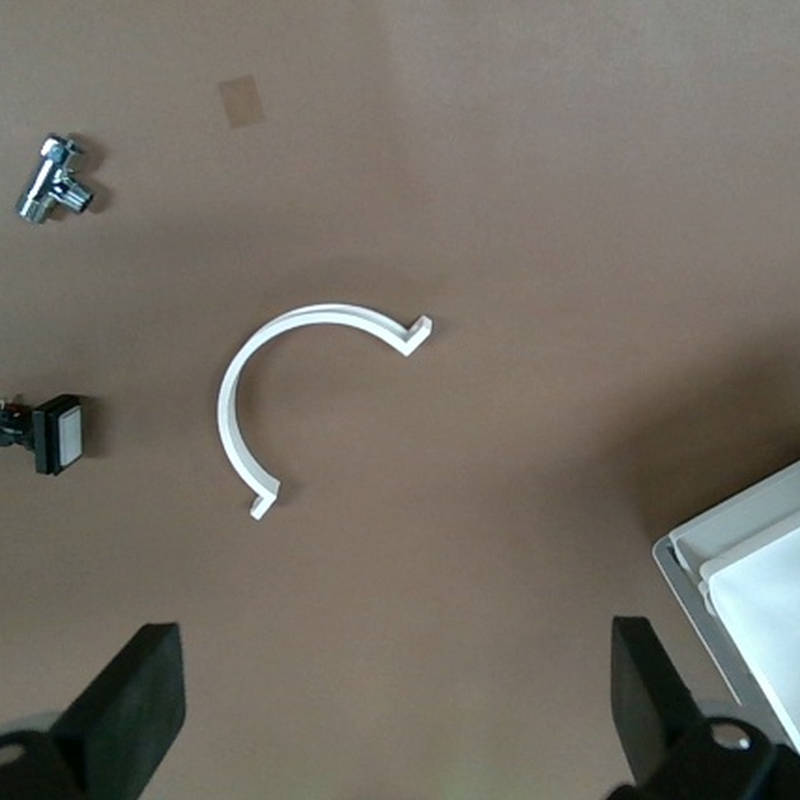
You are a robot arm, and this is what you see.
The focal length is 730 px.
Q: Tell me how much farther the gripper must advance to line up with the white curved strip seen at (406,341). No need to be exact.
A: Something like 0.35 metres.
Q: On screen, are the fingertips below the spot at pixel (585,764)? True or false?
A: False.
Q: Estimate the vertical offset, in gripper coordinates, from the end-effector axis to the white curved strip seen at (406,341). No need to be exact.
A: You'd move 0.04 metres up.
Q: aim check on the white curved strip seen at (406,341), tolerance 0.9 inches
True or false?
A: False
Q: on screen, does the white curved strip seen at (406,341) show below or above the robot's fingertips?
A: The white curved strip seen at (406,341) appears above the robot's fingertips in the image.
